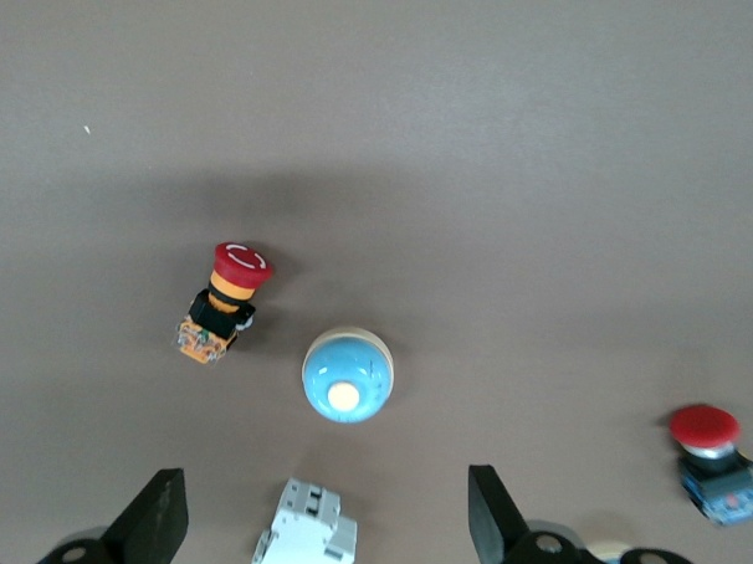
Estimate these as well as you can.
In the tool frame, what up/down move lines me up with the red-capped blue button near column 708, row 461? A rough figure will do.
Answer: 7 cm down
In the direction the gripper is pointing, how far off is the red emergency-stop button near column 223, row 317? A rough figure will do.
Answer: 15 cm
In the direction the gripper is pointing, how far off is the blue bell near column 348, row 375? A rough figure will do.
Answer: 14 cm
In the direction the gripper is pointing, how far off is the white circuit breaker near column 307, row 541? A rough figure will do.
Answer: 17 cm
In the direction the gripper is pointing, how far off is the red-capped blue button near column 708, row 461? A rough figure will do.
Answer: 14 cm
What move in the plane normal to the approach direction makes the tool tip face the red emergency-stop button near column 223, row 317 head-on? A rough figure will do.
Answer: 7 cm to the left and 3 cm up
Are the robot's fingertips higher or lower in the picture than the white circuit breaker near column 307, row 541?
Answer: higher
